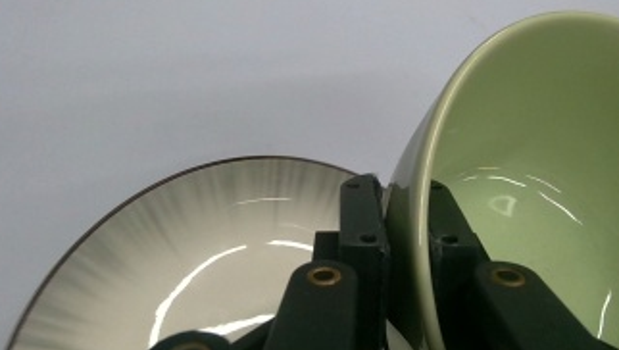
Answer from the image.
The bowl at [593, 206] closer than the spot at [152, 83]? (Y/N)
Y.
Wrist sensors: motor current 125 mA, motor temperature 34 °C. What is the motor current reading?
The motor current is 125 mA.
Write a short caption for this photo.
A black robot gripper holds the rim of a green bowl beside a pale plate.
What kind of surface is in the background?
The background is a plain, pale surface with a slightly bluish-grey tint.
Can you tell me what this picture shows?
It shows a black gripper with its fingers on either side of a glossy green bowl's rim, next to a light grey plate with a dark edge.
